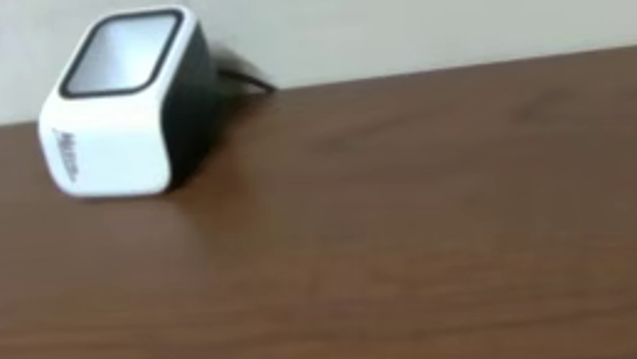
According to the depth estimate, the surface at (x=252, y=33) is 61.6 centimeters from the camera.
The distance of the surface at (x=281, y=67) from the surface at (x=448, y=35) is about 13.1 centimeters.
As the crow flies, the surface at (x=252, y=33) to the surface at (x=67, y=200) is 18.0 centimeters.
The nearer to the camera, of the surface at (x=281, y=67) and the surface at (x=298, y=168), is the surface at (x=298, y=168).
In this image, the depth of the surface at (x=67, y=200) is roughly 55.3 centimeters.
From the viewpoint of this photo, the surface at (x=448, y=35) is 58.7 centimeters away.
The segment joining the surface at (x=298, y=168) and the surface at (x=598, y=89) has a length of 20.6 centimeters.
